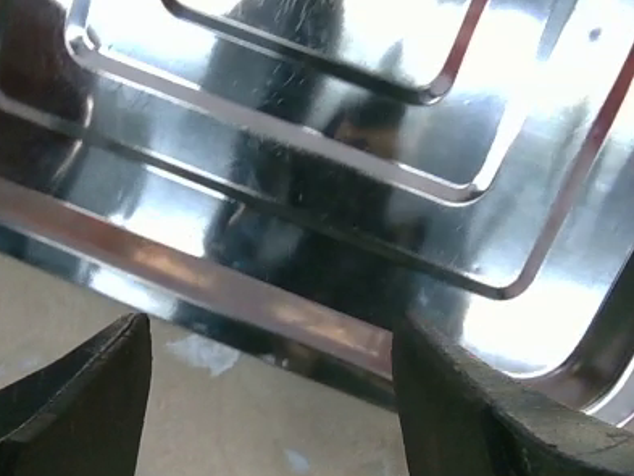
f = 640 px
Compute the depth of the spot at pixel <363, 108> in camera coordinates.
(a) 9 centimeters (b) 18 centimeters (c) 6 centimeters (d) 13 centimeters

b

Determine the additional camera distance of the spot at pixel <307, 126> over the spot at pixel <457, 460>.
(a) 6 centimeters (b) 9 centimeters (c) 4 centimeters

b

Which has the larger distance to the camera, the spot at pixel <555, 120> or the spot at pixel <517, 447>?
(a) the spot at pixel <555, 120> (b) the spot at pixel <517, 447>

a

